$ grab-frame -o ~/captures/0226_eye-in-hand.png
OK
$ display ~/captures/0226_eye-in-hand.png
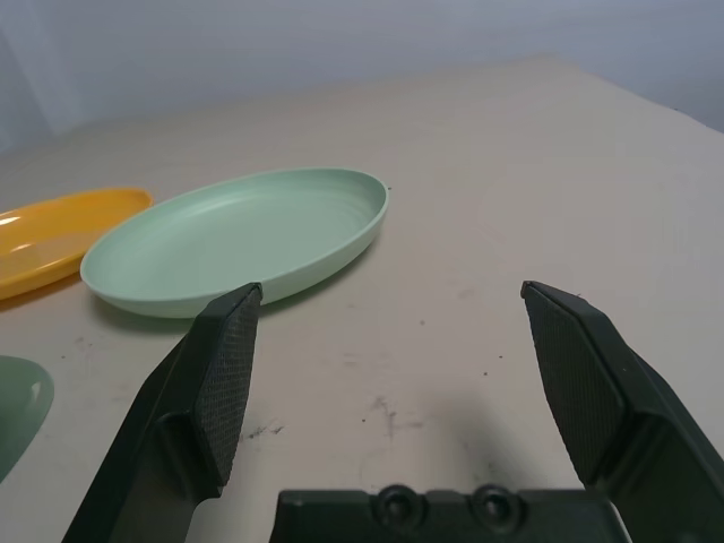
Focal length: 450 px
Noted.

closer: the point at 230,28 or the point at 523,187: The point at 523,187.
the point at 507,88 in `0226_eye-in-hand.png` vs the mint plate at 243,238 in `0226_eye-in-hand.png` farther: The point at 507,88 in `0226_eye-in-hand.png`.
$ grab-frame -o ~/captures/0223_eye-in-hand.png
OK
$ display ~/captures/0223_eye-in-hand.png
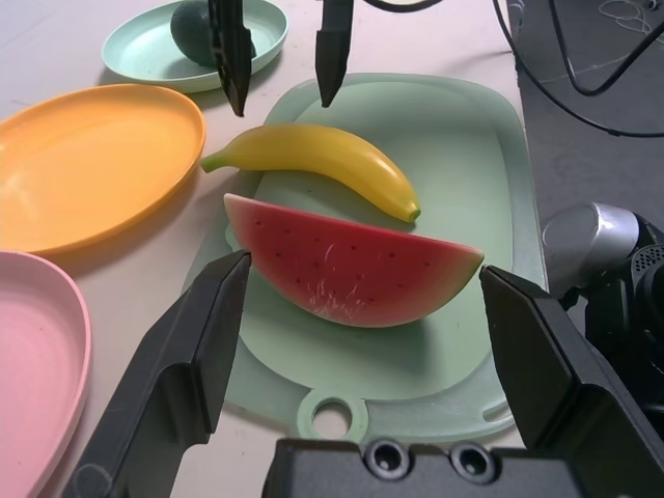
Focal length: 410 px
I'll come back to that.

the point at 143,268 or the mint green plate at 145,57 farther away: The mint green plate at 145,57.
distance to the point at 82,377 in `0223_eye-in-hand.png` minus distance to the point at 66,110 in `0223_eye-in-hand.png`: -183 millimetres.
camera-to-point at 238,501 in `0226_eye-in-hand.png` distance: 151 millimetres.
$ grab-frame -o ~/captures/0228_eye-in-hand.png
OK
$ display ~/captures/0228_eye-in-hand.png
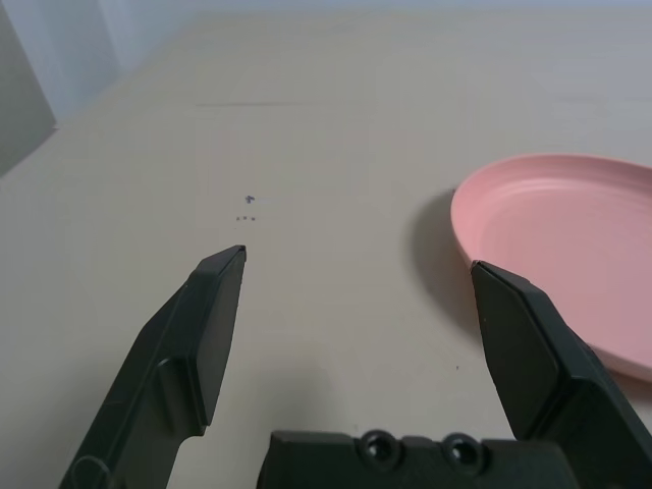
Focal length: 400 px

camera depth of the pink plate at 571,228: 247 millimetres.
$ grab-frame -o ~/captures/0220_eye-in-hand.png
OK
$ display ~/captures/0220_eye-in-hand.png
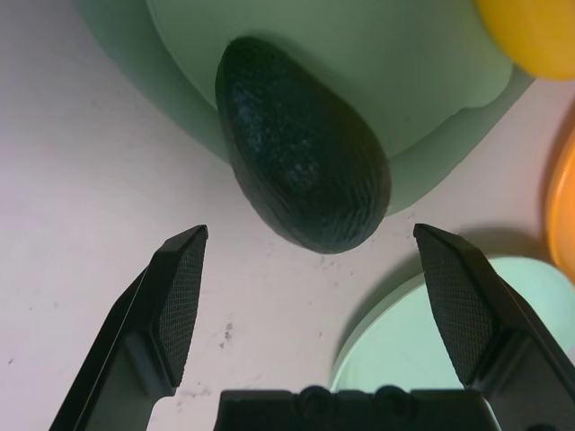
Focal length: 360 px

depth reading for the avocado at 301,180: 136 millimetres.
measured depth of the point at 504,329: 76 millimetres.
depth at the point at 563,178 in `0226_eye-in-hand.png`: 328 millimetres.
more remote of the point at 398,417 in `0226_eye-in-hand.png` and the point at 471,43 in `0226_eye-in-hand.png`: The point at 471,43 in `0226_eye-in-hand.png`.
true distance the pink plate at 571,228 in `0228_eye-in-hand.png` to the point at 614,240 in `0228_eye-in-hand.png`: 24 millimetres.
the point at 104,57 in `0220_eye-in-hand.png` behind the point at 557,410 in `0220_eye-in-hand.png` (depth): 88 millimetres.
